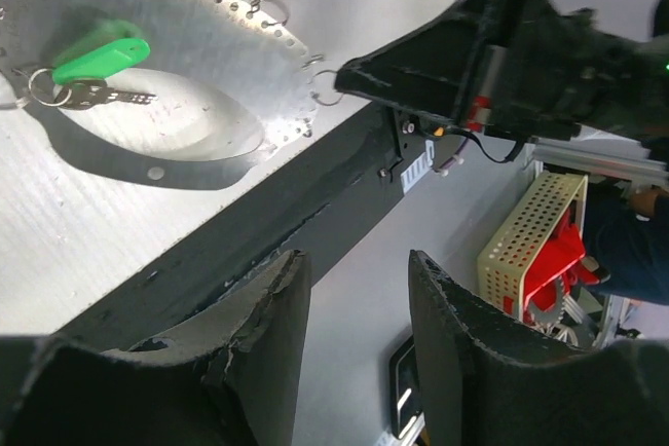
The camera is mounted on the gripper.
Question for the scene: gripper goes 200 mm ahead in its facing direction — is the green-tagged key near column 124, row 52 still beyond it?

nope

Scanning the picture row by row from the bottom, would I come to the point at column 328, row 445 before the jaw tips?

Yep.

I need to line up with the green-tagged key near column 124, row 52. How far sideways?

The arm's lateral step to align the jaws with the green-tagged key near column 124, row 52 is 4.8 in left.

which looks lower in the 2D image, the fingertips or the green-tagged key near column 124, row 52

In the 2D image, the fingertips appear lower than the green-tagged key near column 124, row 52.

